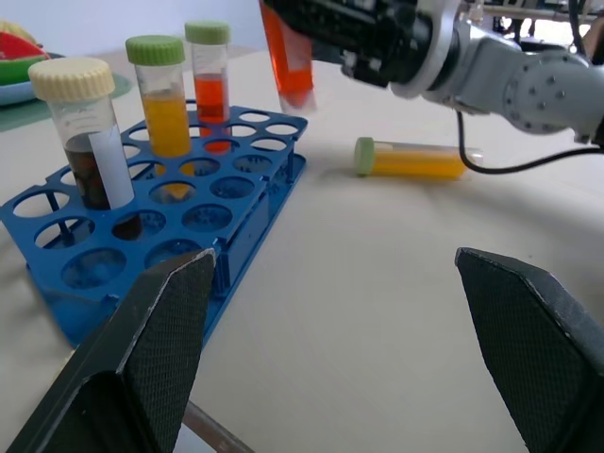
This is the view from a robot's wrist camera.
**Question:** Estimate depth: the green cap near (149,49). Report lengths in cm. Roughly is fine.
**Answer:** 22 cm from the camera.

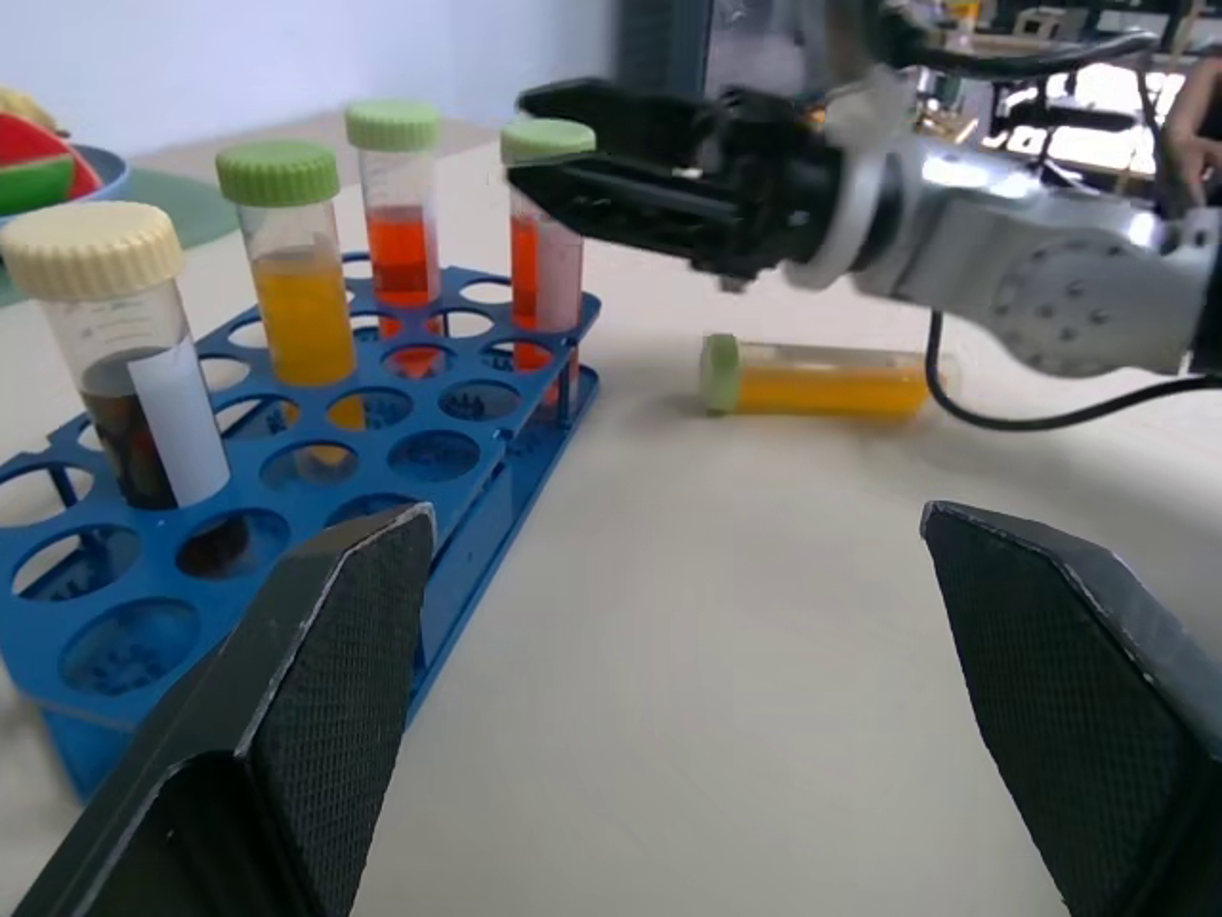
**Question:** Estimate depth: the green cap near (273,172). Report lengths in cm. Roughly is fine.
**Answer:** 21 cm from the camera.

